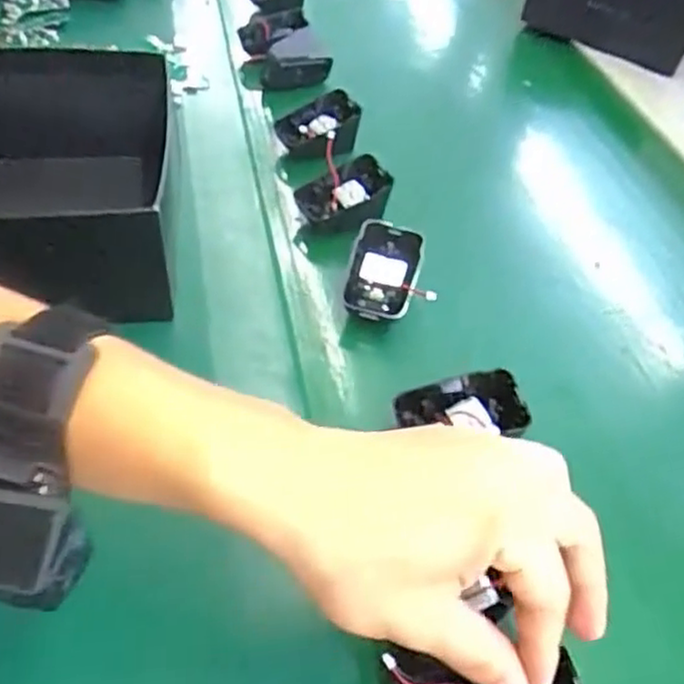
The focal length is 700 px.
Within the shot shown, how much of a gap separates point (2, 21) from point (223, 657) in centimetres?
64.9

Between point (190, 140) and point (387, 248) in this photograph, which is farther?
point (190, 140)

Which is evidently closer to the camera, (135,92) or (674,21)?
(135,92)

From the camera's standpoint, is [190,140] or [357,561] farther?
[190,140]

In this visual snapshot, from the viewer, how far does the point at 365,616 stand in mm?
227

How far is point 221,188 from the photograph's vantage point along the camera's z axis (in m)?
0.537

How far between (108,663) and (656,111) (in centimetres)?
70.3

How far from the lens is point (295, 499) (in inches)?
8.69

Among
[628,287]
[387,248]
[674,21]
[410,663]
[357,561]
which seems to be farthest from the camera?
[674,21]

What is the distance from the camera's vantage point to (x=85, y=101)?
0.505 meters

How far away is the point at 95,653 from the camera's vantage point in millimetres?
323

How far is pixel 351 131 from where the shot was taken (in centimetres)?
57.8

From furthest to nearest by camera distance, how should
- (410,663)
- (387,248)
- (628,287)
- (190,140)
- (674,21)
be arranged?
(674,21)
(190,140)
(628,287)
(387,248)
(410,663)

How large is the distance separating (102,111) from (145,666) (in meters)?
0.380

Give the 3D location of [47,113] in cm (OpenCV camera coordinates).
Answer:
(-21.5, -16.7, 51.1)

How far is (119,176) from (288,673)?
398mm

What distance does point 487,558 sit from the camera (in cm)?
22.5

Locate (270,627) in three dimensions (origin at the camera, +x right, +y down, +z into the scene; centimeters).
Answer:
(-3.4, 13.5, 33.1)

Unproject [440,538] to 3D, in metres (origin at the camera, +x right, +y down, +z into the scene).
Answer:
(0.031, 0.061, 0.219)

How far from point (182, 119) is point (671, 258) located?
41.9 centimetres

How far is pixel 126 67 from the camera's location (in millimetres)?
492

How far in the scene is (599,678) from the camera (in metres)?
0.433

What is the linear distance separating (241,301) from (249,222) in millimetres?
82
